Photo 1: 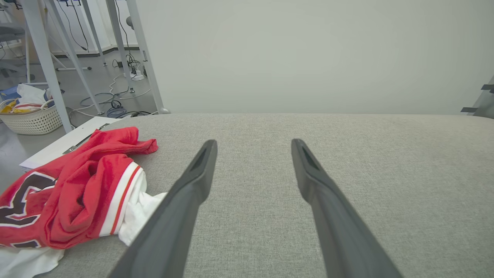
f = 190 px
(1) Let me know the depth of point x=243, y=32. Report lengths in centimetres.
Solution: Around 55.6 cm
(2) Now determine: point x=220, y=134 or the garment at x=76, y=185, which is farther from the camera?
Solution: Point x=220, y=134
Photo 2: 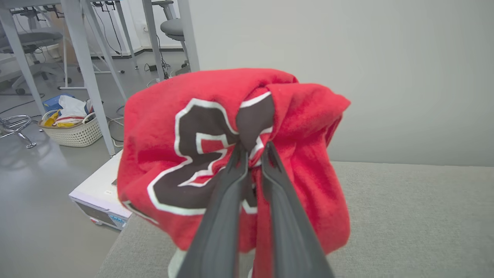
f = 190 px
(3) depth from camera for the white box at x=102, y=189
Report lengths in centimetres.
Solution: Around 59.2 cm
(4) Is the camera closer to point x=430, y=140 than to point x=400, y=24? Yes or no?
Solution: No
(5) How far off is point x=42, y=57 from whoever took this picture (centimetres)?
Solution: Around 183.5 cm
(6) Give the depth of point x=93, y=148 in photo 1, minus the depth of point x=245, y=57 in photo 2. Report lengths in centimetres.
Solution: -27.5 cm
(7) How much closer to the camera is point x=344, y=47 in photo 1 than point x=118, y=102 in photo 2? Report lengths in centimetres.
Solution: 91.4 cm
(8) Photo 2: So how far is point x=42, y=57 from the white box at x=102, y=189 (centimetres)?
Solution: Around 228.2 cm
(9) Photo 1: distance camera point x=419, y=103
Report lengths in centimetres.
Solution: Around 66.1 cm
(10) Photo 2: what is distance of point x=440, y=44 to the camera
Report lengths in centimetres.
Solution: Around 41.4 cm
